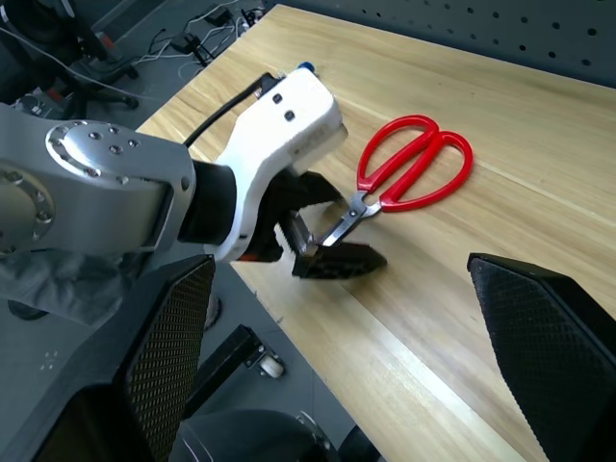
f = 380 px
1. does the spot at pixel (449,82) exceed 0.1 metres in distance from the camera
Yes
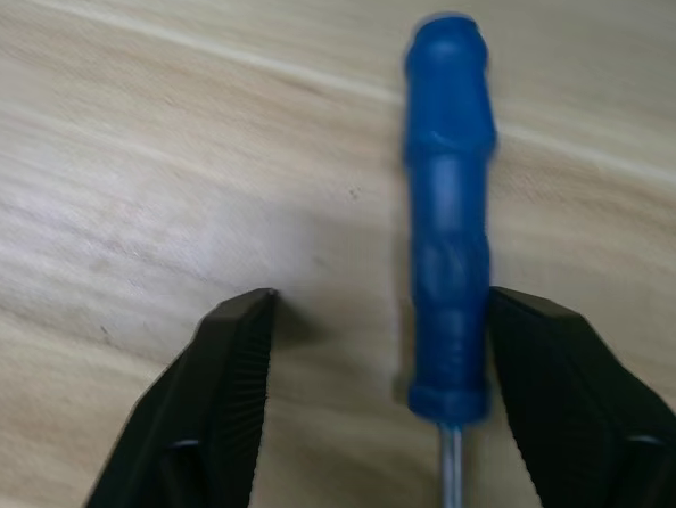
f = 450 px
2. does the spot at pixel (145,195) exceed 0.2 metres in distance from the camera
No
